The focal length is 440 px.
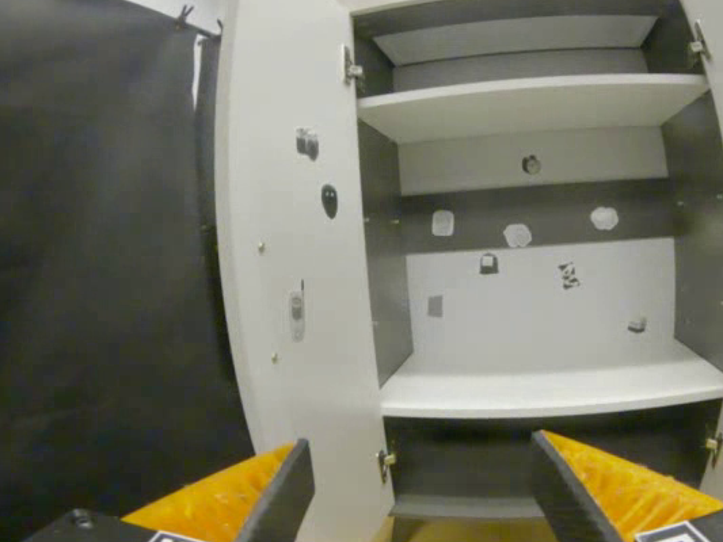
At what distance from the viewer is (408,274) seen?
75.2 cm

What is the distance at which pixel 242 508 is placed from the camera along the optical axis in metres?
0.104

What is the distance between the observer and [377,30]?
53.4 cm

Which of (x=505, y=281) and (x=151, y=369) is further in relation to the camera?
(x=151, y=369)

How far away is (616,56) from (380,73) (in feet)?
1.394

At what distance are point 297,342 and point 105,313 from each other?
0.717 metres

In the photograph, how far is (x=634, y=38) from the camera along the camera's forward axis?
1.680 ft

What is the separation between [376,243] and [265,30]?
0.357 metres

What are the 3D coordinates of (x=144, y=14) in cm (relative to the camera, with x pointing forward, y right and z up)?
(85.9, -61.6, 75.5)

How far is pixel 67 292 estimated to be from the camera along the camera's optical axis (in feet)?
2.517

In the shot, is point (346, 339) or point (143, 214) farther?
point (143, 214)

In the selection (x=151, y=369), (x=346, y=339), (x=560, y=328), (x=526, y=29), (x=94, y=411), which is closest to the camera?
(x=346, y=339)

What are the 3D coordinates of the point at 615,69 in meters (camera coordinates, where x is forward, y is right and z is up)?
(0.584, 0.432, 0.400)

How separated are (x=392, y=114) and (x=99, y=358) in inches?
32.61

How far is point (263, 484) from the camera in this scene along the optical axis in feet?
0.394

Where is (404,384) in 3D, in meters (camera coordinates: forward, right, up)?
(0.604, 0.059, -0.186)

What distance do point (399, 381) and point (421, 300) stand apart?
0.623ft

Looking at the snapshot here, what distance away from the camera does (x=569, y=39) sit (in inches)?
21.98

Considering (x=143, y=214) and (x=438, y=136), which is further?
(x=143, y=214)

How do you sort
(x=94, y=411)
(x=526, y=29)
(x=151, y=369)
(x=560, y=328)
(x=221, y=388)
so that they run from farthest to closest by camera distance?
(x=221, y=388), (x=151, y=369), (x=94, y=411), (x=560, y=328), (x=526, y=29)

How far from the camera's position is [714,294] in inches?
17.03

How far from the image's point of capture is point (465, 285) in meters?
0.722

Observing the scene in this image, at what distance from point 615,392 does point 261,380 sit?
41.7 centimetres
